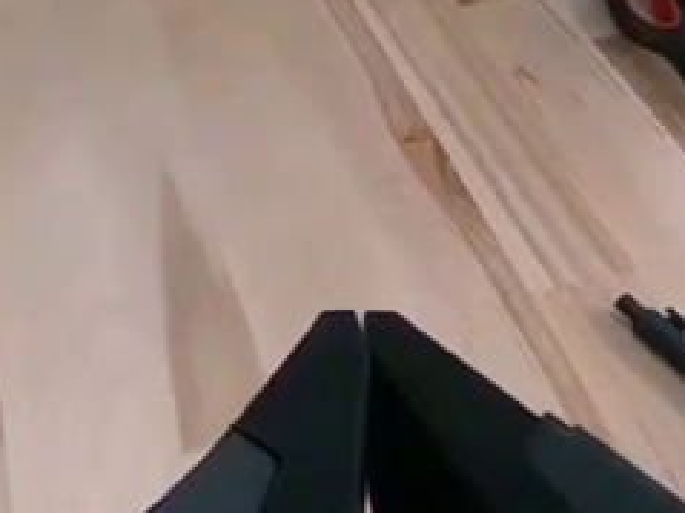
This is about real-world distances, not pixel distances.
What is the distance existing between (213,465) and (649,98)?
34.6 cm

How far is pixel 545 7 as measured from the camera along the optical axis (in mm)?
414

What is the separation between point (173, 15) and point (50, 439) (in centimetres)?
20.6

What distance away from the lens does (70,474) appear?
27.1 cm

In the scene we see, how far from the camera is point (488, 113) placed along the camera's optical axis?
14.62 inches

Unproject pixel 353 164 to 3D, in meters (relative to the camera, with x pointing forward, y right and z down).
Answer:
(0.352, 0.004, -0.035)

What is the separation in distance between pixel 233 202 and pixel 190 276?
3.6 centimetres

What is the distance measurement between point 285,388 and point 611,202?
0.282 metres

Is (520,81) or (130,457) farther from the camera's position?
(520,81)

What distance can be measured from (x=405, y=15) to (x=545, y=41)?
0.202ft

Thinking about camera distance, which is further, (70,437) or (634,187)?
(634,187)

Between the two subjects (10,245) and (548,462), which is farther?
(10,245)

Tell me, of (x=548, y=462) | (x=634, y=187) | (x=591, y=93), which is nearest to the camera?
(x=548, y=462)

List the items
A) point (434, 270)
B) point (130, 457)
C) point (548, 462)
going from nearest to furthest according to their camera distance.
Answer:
point (548, 462), point (130, 457), point (434, 270)

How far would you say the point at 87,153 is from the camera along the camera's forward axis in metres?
0.352

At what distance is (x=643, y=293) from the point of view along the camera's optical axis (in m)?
0.319

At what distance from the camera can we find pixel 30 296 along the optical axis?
1.016 ft

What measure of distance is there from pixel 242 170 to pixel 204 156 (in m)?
0.016

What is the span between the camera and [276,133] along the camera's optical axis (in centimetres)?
36.1

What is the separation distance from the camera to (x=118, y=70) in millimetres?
382

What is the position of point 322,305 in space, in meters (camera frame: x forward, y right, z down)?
(0.312, -0.007, 0.016)

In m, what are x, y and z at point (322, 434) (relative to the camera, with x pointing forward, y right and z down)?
(0.075, -0.002, 0.014)

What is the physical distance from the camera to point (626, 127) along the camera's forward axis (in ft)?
1.211
